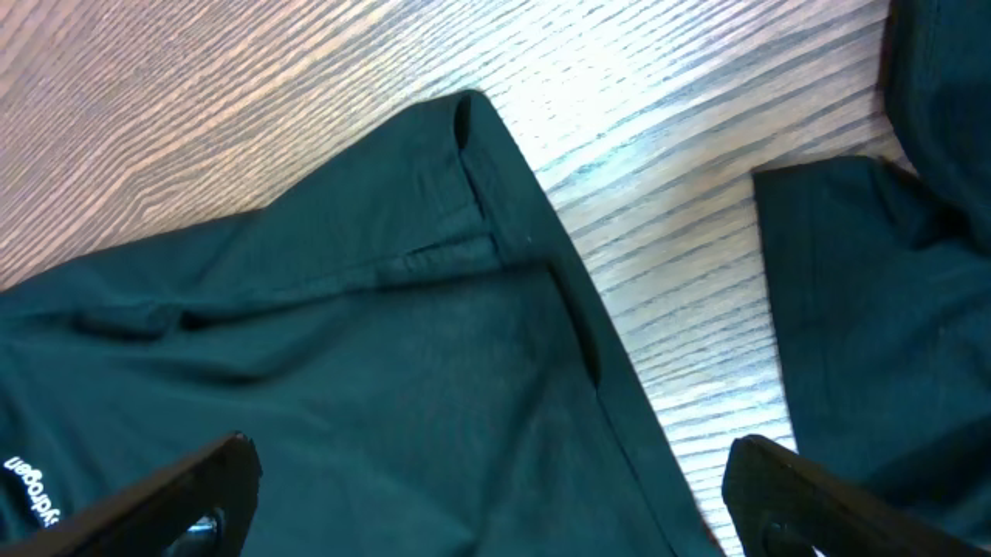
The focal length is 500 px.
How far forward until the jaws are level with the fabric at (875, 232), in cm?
10.6 cm
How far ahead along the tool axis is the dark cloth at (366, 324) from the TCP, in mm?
155 mm
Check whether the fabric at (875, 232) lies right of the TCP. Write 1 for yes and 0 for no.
1
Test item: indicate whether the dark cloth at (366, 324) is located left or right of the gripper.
left
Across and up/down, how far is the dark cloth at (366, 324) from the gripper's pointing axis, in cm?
left: 6.6 cm and down: 5.9 cm
